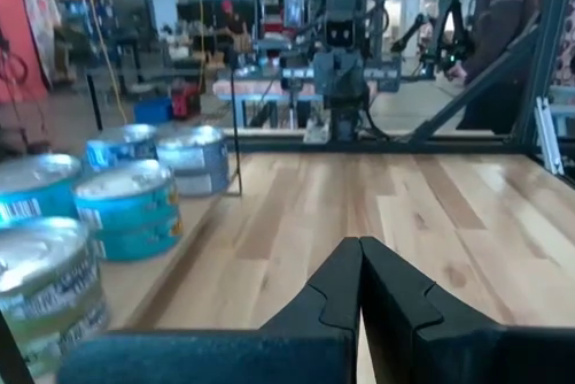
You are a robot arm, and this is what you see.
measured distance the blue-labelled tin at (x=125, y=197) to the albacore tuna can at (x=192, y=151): 13.9 cm.
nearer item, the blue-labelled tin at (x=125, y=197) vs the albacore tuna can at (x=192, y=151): The blue-labelled tin.
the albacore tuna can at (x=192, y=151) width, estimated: 7.8 cm.
